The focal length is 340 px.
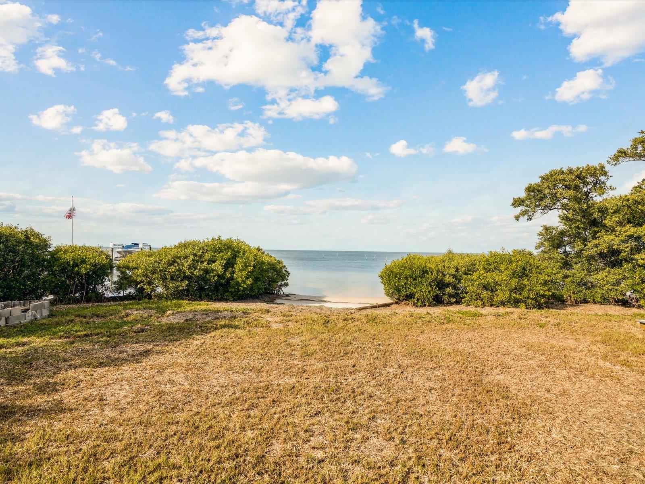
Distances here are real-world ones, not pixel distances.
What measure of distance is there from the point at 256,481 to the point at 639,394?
20.8 ft

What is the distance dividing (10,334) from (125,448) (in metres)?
7.36

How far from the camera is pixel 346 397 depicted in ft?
17.2

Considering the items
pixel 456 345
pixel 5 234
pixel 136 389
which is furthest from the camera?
pixel 5 234

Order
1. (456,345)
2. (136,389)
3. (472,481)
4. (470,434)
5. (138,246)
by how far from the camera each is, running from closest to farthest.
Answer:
(472,481) → (470,434) → (136,389) → (456,345) → (138,246)

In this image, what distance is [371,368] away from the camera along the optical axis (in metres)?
6.52

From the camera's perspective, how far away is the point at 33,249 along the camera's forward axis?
12.3 metres

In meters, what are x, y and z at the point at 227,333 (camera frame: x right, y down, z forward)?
(-2.51, 2.43, 8.98)

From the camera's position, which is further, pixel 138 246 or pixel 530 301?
pixel 138 246

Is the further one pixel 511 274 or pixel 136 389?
pixel 511 274

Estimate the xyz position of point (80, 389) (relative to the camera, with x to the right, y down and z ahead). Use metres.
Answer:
(-3.87, 2.35, 5.41)

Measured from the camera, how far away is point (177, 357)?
6.98m

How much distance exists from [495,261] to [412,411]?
1097 cm

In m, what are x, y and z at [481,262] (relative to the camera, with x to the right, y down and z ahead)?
(6.66, 0.85, 14.12)

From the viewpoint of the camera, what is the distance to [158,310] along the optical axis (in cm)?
1185

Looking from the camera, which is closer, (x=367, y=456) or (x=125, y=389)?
(x=367, y=456)

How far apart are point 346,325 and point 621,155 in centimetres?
1417

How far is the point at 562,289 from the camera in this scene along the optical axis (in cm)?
1491

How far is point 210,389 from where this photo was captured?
5.49 m

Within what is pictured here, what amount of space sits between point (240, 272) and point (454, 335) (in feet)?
29.1

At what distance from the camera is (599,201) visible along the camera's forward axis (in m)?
14.6

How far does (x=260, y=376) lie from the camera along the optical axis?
19.9ft

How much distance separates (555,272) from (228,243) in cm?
1464
